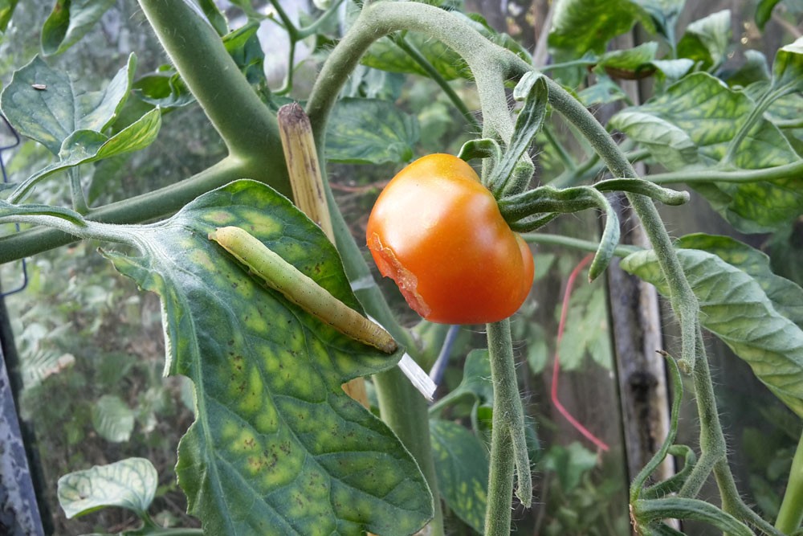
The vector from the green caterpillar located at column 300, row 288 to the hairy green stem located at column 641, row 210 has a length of 2.5in.
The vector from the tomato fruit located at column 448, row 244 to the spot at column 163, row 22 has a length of 3.7in.
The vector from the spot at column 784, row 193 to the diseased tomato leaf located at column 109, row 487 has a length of 8.2in.
